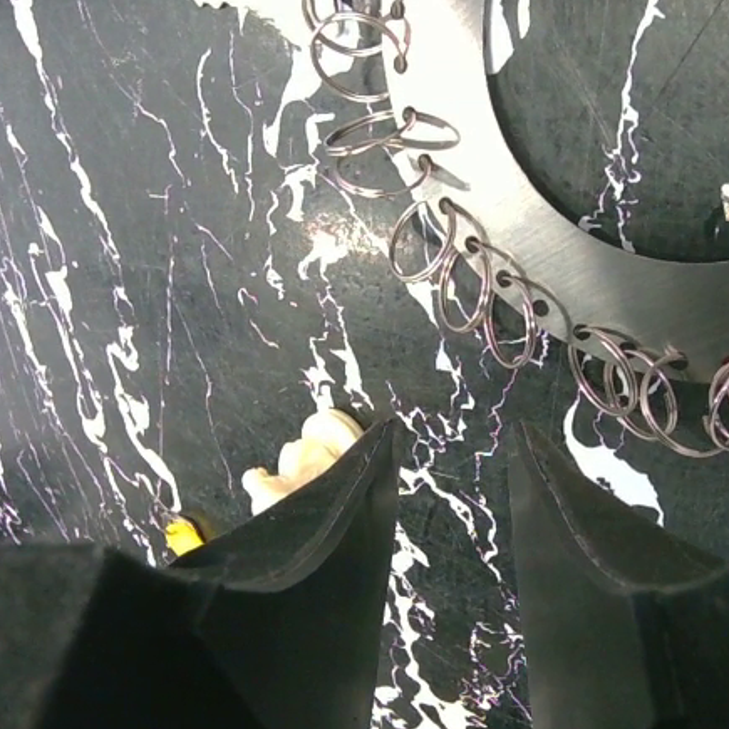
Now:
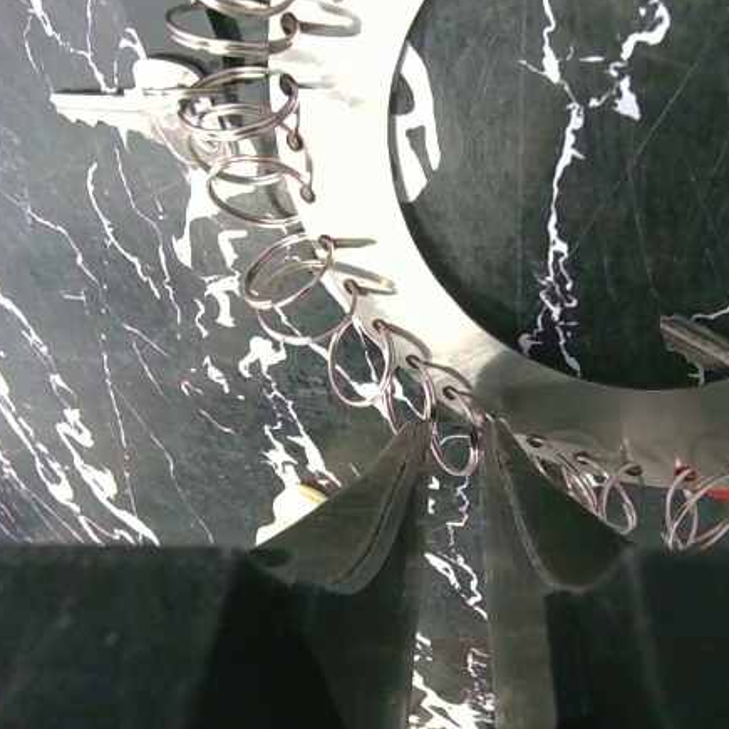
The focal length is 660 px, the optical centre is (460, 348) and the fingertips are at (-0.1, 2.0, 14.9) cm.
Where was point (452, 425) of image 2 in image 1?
[500, 329]
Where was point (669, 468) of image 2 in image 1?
[717, 357]
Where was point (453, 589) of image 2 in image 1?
[469, 540]
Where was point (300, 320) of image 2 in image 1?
[367, 211]
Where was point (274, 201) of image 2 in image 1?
[366, 81]
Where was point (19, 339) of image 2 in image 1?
[95, 246]
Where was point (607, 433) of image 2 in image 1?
[657, 318]
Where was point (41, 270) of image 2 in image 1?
[133, 167]
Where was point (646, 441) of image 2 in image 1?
[694, 326]
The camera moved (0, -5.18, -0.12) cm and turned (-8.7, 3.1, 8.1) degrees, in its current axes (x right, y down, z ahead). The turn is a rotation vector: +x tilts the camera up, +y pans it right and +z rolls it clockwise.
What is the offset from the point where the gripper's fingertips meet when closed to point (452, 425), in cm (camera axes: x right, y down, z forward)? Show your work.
Match in image 1: (500, 329)
Lens distortion: small
With the camera's turn undone = (500, 329) rotated by (8.7, -3.1, -8.1) degrees = (454, 225)
Parallax in y = 225 - 425 = -200 px
Pixels from centre = 225 - 348 = -123 px
Depth = (focal length * move down - pixels from centre * move ahead) / parallax = (660 * (-5.18) - (-123) * (-0.12)) / (-200) = (-3418.8 - 14.76) / (-200) = -3433.56 / (-200) = 17.2 cm
Right of the camera = (x - centre x) * depth / focal length = (452 - 460) * 17.2 / 660 = -0.2 cm
Down from the camera = (y - centre y) * depth / focal length = (425 - 348) * 17.2 / 660 = 2.0 cm
From the fingertips = (right, down, depth) - fingertips = (-0.2, 2.0, 17.2) - (-0.1, 2.0, 14.9) = (-0.1, 0.0, 2.3) cm
Between the fingers? maybe
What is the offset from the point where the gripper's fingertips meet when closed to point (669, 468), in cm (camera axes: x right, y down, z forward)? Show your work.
Match in image 1: (717, 357)
Lens distortion: small
With the camera's turn undone = (717, 357) rotated by (8.7, -3.1, -8.1) degrees = (672, 223)
Parallax in y = 223 - 468 = -245 px
Pixels from centre = 223 - 348 = -125 px
Depth = (focal length * move down - pixels from centre * move ahead) / parallax = (660 * (-5.18) - (-125) * (-0.12)) / (-245) = (-3418.8 - 15) / (-245) = -3433.8 / (-245) = 14.0 cm
Right of the camera = (x - centre x) * depth / focal length = (669 - 460) * 14.0 / 660 = 4.4 cm
Down from the camera = (y - centre y) * depth / focal length = (468 - 348) * 14.0 / 660 = 2.5 cm
From the fingertips = (right, down, depth) - fingertips = (4.4, 2.5, 14.0) - (-0.1, 2.0, 14.9) = (4.5, 0.5, -0.9) cm
Between the fingers? maybe
